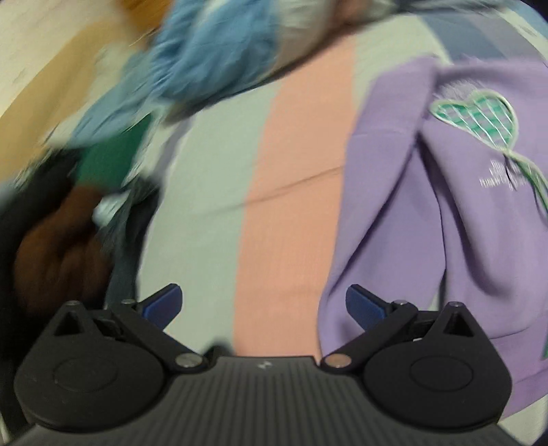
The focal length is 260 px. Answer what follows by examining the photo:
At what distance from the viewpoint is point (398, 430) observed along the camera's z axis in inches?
1.37

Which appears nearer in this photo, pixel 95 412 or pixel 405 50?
pixel 95 412

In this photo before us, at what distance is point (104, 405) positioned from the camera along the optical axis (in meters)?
0.037

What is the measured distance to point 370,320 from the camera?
0.347 feet

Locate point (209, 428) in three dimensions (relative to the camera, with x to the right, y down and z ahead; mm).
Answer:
(-12, 40, 38)

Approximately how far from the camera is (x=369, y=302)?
0.109m

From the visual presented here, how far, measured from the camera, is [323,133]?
9.26 inches

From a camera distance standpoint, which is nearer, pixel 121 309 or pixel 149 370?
pixel 149 370

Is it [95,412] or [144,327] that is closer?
[95,412]

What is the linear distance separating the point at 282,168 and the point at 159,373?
0.215 metres

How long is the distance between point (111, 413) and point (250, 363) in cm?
3.9

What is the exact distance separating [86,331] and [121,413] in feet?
0.133

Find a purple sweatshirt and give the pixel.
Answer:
(411,213)

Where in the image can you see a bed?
(212, 192)

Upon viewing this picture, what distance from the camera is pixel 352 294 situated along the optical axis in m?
0.125

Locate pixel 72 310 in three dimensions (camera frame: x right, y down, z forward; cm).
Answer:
(-7.6, 3.1, 7.2)

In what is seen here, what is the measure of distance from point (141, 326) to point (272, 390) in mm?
50

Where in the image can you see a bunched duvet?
[212,58]

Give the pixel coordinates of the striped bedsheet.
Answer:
(295,192)

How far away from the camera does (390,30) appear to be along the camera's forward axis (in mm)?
247

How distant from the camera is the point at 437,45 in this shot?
0.705 feet
